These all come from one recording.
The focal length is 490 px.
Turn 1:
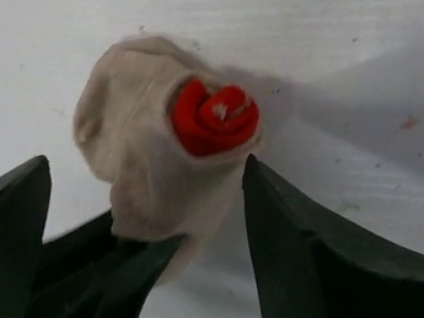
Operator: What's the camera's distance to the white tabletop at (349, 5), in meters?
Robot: 0.146
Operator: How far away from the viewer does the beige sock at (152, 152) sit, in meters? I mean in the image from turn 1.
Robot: 0.163
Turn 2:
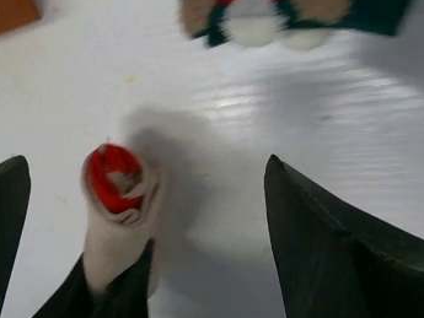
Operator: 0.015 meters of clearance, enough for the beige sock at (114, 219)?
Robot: no
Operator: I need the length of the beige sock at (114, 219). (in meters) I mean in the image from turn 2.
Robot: 0.061
